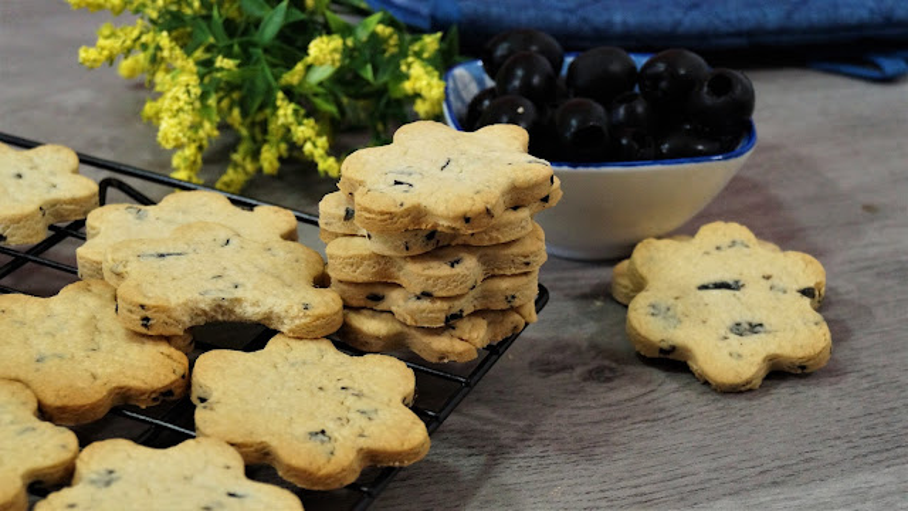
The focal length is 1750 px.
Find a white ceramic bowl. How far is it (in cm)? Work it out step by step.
Location: (615, 188)
Opposite edges: (447, 122), (694, 213)
Span in the image = √((694 - 447)² + (213 - 122)²) = 263 px
Actual span ≈ 8.5 cm
Depth = focal length × actual span / span in the image = 1750 × 8.5 / 263 = 56.6 cm
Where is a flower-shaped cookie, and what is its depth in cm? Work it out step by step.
Location: (220, 281)
Opposite edges: (104, 273), (339, 298)
Span in the image = √((339 - 104)² + (298 - 273)²) = 236 px
Actual span ≈ 6.8 cm
Depth = focal length × actual span / span in the image = 1750 × 6.8 / 236 = 50.4 cm
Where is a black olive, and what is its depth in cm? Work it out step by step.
Location: (521, 44)
Opposite edges: (483, 51), (561, 46)
Span in the image = √((561 - 483)² + (51 - 46)²) = 78 px
Actual span ≈ 2.7 cm
Depth = focal length × actual span / span in the image = 1750 × 2.7 / 78 = 60.6 cm
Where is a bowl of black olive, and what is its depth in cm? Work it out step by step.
Location: (612, 134)
Opposite edges: (447, 83), (737, 171)
Span in the image = √((737 - 447)² + (171 - 83)²) = 303 px
Actual span ≈ 9.9 cm
Depth = focal length × actual span / span in the image = 1750 × 9.9 / 303 = 57.2 cm
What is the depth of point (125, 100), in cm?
70.4
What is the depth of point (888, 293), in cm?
57.7
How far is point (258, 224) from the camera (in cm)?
54.1
